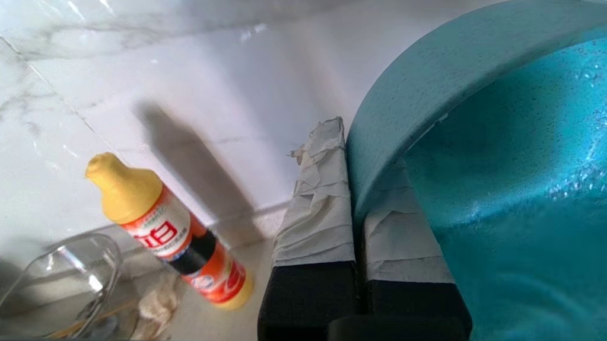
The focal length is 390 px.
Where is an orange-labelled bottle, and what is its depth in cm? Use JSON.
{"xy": [142, 206], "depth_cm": 32.6}
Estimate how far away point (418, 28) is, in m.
0.34
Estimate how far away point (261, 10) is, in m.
0.32
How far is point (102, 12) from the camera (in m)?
0.31
